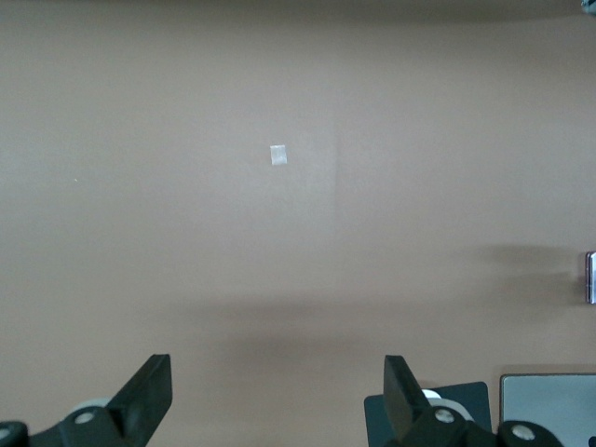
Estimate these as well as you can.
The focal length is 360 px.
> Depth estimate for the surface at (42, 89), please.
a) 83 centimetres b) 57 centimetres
b
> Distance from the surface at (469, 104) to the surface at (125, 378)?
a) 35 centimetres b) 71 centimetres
b
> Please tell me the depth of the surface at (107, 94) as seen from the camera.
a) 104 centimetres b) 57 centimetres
b
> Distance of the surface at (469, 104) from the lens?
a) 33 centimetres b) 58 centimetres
b
